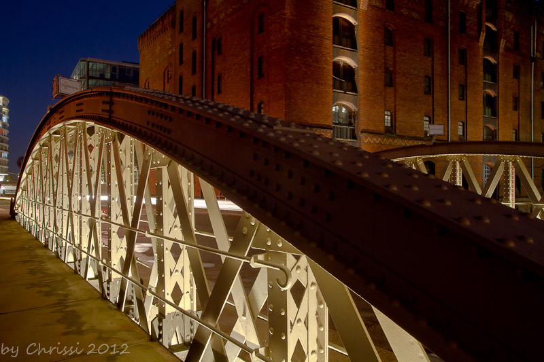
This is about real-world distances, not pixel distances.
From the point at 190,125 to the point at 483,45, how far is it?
35702 mm

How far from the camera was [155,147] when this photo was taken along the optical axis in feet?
11.0

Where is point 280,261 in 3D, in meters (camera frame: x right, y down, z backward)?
(0.05, 0.50, -2.49)

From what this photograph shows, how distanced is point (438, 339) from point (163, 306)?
3.21 m

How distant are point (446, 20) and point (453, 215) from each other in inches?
1296

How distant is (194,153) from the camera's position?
288cm

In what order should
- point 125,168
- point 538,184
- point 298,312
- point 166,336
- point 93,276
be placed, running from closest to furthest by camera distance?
point 298,312 → point 166,336 → point 125,168 → point 93,276 → point 538,184

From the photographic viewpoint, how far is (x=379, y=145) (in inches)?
1004

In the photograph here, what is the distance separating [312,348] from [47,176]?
35.9 ft

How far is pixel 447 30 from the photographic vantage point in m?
29.0

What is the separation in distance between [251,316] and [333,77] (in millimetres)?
23157

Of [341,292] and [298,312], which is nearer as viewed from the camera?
[341,292]

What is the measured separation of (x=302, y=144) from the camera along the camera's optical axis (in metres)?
2.04

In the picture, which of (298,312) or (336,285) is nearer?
(336,285)

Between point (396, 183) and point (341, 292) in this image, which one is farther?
point (341, 292)

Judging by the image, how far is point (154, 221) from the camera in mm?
4297

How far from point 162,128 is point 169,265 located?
1.40 meters

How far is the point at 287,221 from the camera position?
1.96 metres

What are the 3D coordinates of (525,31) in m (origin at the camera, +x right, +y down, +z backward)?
(21.94, -12.92, -34.94)

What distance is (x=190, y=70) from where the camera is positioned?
31297 mm

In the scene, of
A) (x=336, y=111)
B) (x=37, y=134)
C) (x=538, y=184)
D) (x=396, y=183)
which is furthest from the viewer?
(x=538, y=184)

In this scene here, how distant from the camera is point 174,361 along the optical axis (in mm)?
3668

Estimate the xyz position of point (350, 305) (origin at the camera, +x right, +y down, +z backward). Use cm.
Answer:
(37, 58, -189)
